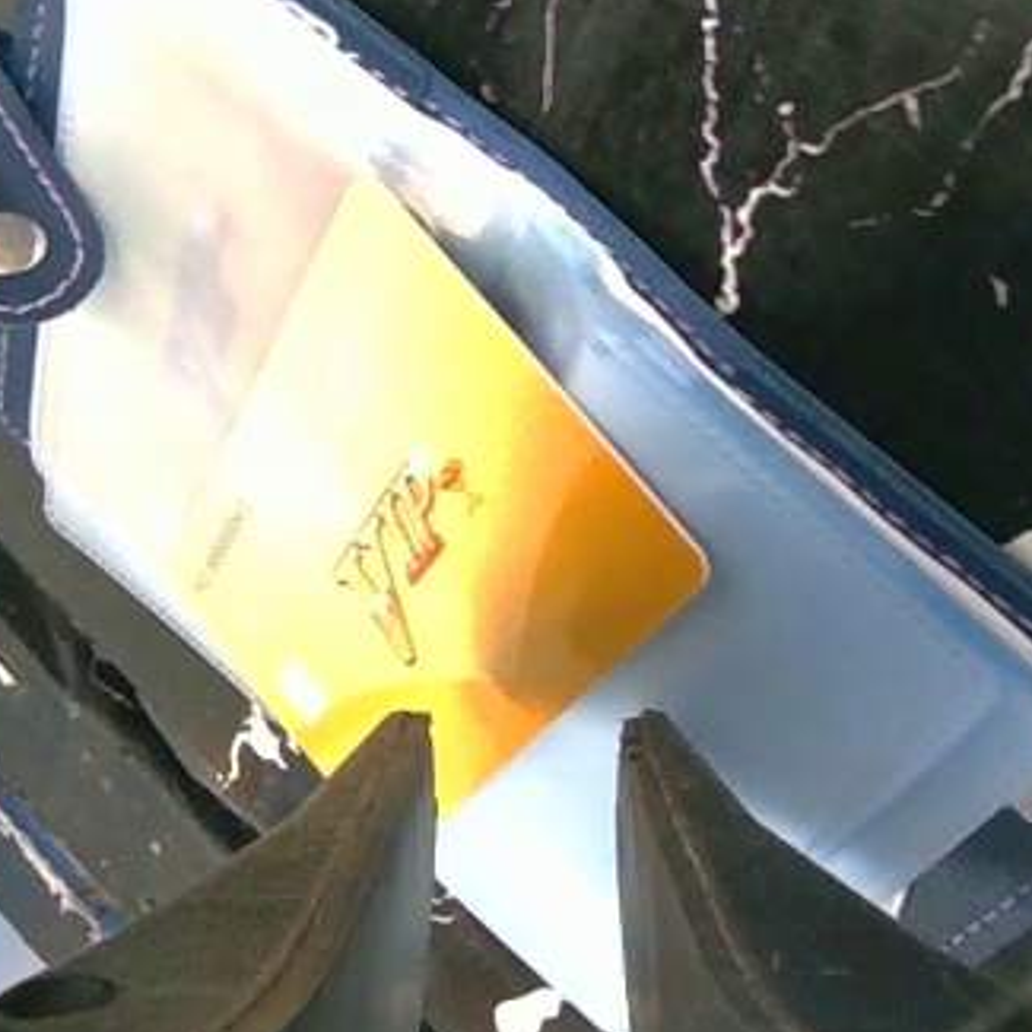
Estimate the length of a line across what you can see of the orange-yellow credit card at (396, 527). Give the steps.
Actual size ≈ 5.5 cm
Endpoints: (261, 371), (558, 714)
Apparent size = √((558 - 261)² + (714 - 371)²) = 454 px
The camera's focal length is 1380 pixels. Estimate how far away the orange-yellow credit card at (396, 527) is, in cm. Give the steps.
Distance = focal length × actual size / apparent size = 1380 × 5.5 / 454 = 16.7 cm
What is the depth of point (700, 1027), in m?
0.075
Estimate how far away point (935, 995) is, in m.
0.073
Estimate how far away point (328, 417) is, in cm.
16.4
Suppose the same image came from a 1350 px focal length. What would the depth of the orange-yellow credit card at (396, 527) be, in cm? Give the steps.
Distance = focal length × actual size / apparent size = 1350 × 5.5 / 454 = 16.4 cm
